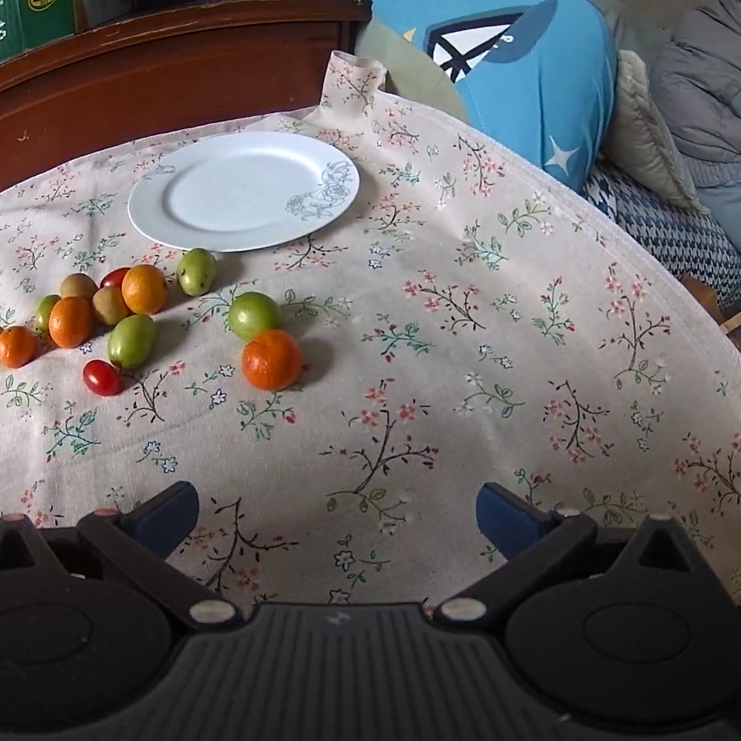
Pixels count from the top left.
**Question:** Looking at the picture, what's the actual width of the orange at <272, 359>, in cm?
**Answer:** 3.2 centimetres

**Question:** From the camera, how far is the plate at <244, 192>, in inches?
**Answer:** 13.5 inches

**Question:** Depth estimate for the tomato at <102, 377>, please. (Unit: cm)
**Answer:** 21.8 centimetres

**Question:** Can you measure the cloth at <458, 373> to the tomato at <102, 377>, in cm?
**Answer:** 20.6 centimetres

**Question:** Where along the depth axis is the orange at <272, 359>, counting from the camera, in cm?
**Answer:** 21.7 centimetres

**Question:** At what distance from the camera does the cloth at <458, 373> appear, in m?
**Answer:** 0.242 metres

